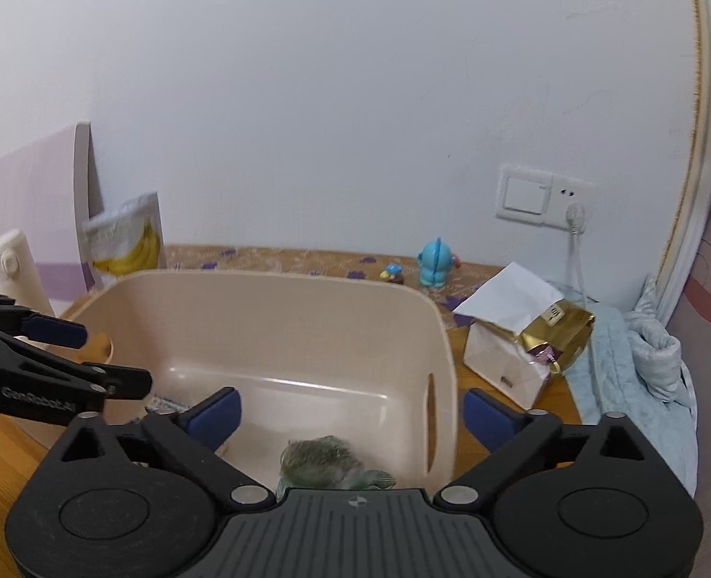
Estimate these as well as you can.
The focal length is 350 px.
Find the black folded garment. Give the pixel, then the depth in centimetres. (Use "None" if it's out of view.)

None

Locate the beige plastic tub and estimate the distance from the camera (centimetres). (Use "None" if it's out of view.)

column 273, row 316, 31 cm

Point to a gold pouch. (Use "None" if it's out of view.)

column 527, row 331

Is a blue cloth visible?

yes

